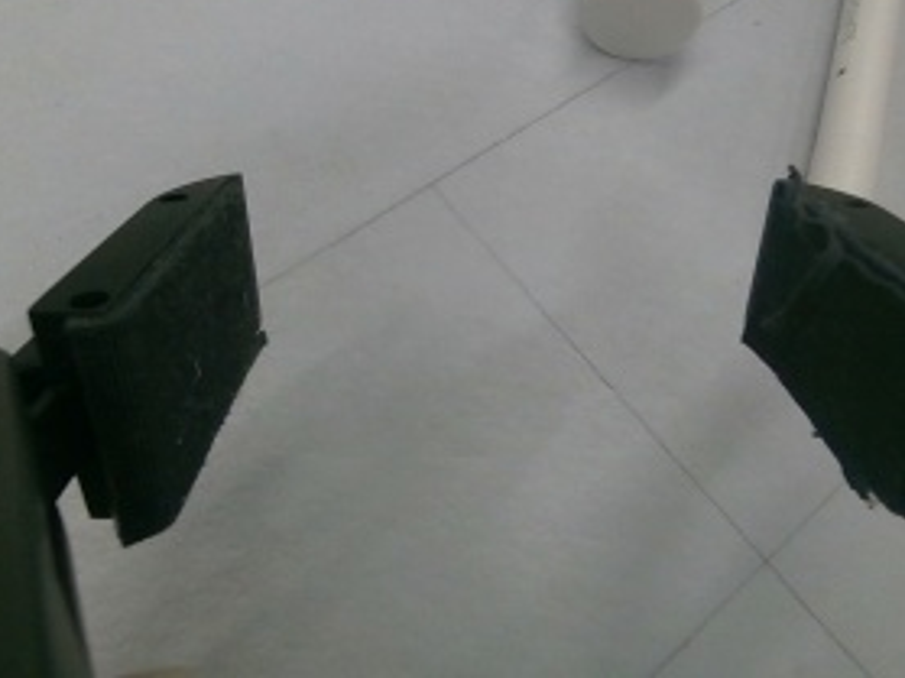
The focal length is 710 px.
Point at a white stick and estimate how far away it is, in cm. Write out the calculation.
Location: (844, 150)
Opposite edges: (839, 40), (893, 49)
Size in the image = sqrt((893 - 839)^2 + (49 - 40)^2) = 55 px
True size ≈ 1.2 cm
Depth = focal length * true size / size in the image = 710 * 1.2 / 55 = 15.5 cm
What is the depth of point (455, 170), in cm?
14.7
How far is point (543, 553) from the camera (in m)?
0.11
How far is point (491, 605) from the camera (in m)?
0.11
